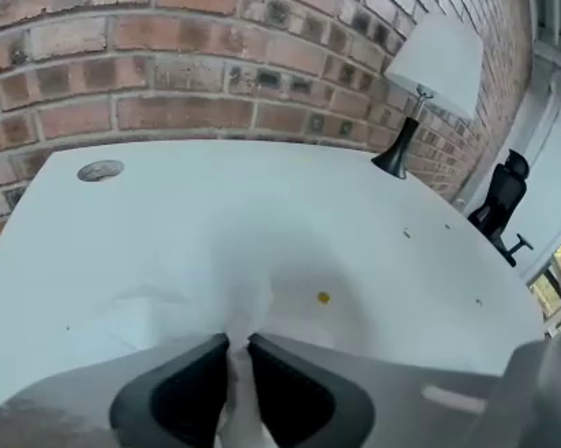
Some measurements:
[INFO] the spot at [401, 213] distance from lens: 33.0cm.
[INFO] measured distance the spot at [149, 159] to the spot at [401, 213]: 39.1cm.
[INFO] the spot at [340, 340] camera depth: 13.3cm.
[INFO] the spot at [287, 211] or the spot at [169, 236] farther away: The spot at [287, 211].
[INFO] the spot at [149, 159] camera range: 23.6cm.
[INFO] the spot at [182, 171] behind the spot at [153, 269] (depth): 10.8cm.
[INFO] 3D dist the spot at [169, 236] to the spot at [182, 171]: 11.6cm.
